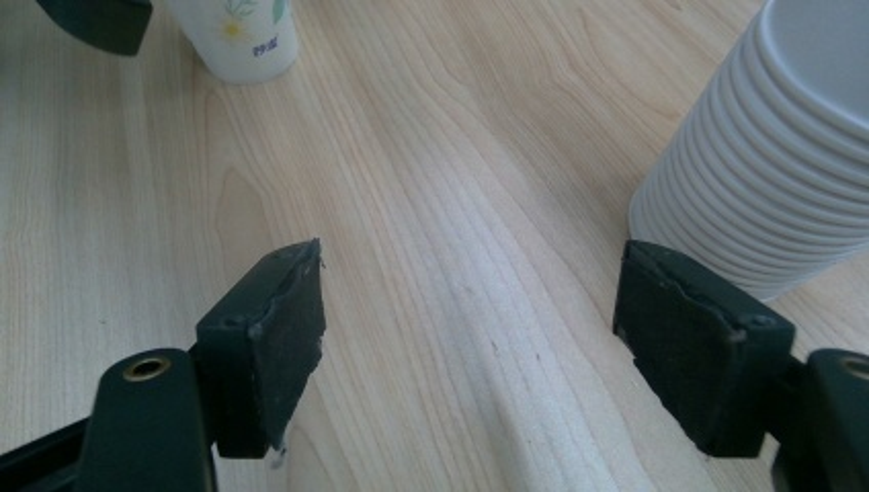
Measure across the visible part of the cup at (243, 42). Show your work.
Real size ≈ 5.2 cm
Opposite edges: (191, 42), (296, 42)
Size in pixels = 296 − 191 = 105 px
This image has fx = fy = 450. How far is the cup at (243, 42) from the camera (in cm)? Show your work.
Depth = focal length × real size ÷ size in pixels = 450 × 5.2 ÷ 105 = 22.3 cm
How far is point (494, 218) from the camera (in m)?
0.20
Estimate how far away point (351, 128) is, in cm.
23.1
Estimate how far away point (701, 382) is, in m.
0.07
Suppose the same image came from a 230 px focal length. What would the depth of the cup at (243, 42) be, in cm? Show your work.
Depth = focal length × real size ÷ size in pixels = 230 × 5.2 ÷ 105 = 11.4 cm
